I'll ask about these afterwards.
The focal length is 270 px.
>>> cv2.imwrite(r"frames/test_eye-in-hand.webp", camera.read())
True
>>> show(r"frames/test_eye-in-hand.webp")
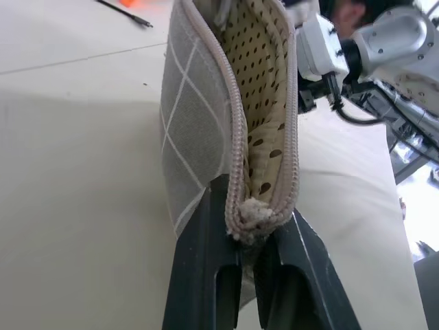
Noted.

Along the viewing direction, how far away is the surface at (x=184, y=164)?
Estimated at 129 mm.
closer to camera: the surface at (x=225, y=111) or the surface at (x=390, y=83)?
The surface at (x=225, y=111) is nearer the lens.
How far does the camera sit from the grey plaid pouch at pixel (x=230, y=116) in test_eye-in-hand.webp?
Approximately 87 mm.
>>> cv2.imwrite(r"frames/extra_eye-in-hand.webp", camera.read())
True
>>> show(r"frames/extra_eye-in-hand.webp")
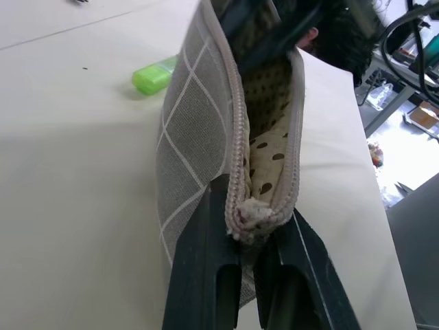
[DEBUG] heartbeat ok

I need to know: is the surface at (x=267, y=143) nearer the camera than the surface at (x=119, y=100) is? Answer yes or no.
yes
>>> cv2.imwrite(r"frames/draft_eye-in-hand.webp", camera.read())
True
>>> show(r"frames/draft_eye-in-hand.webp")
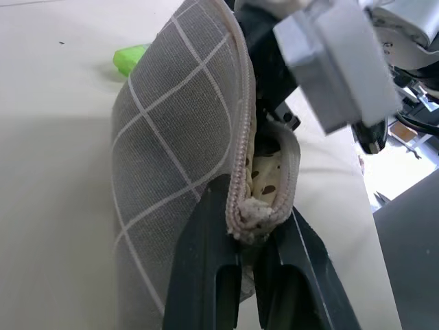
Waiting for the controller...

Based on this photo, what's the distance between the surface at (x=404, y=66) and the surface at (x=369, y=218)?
It's about 174 mm.
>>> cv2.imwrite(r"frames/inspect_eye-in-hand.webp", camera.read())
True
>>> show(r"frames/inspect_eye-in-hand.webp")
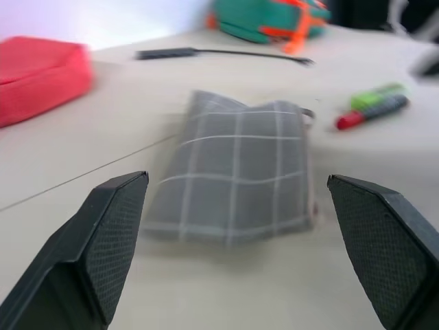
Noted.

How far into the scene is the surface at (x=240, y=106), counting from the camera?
It's roughly 284 mm from the lens.
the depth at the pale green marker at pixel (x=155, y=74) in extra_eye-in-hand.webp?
Roughly 294 mm from the viewpoint.
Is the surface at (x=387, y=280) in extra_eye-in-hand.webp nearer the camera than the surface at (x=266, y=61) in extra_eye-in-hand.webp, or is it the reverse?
The surface at (x=266, y=61) in extra_eye-in-hand.webp.
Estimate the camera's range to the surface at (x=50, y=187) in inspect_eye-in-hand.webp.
It's roughly 235 mm from the lens.
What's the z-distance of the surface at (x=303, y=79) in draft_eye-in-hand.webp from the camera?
99 mm, roughly.
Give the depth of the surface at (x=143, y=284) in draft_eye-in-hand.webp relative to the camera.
Roughly 101 mm.
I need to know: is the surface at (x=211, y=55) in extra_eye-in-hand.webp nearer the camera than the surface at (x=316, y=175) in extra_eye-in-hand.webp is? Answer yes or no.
yes
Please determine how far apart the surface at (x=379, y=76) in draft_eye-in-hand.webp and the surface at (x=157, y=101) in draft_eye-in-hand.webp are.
They're about 82 mm apart.
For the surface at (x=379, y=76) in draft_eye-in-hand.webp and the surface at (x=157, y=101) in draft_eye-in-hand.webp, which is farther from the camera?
The surface at (x=157, y=101) in draft_eye-in-hand.webp is further away.
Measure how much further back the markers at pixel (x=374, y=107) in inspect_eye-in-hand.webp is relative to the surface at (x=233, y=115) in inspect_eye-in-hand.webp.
by 62 mm
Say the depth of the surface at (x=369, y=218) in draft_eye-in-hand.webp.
Close to 308 mm.
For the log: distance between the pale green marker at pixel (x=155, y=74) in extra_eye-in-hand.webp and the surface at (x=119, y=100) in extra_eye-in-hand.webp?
The distance is about 49 mm.
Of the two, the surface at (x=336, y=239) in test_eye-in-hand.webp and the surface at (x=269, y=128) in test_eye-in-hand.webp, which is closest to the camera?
Going with the surface at (x=269, y=128) in test_eye-in-hand.webp.
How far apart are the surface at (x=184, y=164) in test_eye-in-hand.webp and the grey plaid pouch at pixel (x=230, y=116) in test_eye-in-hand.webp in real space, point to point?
Somewhere around 48 mm.
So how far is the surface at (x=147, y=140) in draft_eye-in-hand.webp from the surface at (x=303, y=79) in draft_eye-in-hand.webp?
Just about 65 mm.
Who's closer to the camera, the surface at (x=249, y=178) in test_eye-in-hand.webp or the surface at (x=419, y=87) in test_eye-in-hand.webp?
Going with the surface at (x=249, y=178) in test_eye-in-hand.webp.
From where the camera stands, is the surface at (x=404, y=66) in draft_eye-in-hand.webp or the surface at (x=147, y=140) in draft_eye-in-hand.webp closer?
Going with the surface at (x=147, y=140) in draft_eye-in-hand.webp.
